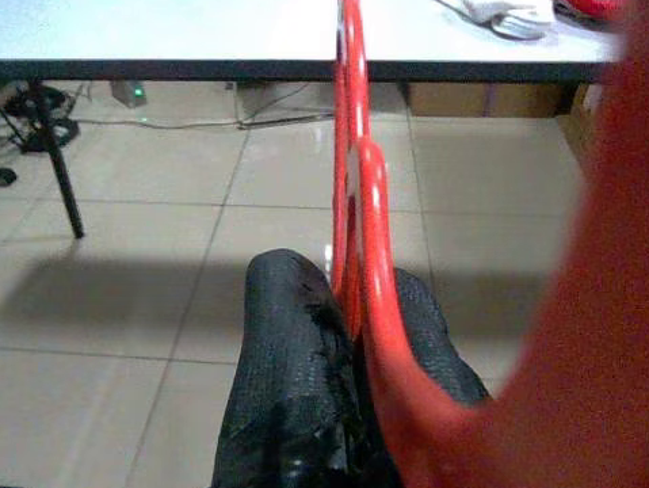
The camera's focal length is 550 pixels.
Q: Report the depth value at pixel (210,49).
A: 451mm.
Q: Pixel (485,63) — depth?
A: 421mm.
Q: How much distance separates the camera from pixel (202,29)?
A: 496mm.
Q: Estimate, in the real 3D scene, the distance from pixel (210,49) to pixel (102,484).
A: 733mm.
Q: What is the depth value of pixel (102,484)?
A: 864mm.
Q: Checking: how far is pixel (121,69) from my camera right now?
A: 437mm.
